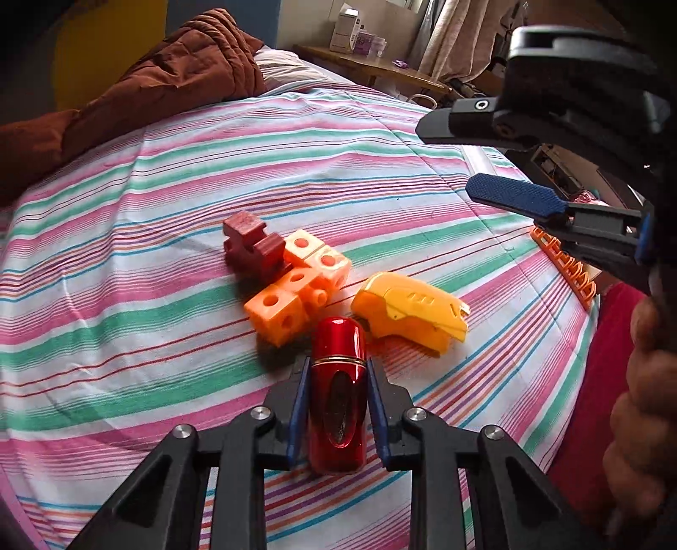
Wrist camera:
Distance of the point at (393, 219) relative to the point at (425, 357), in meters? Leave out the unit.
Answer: 0.117
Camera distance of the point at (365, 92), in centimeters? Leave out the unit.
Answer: 41.5
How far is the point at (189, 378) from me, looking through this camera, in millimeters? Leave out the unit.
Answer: 110
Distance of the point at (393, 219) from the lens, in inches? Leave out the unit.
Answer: 8.1
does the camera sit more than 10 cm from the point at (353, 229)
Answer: yep
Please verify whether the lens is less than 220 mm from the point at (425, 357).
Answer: yep
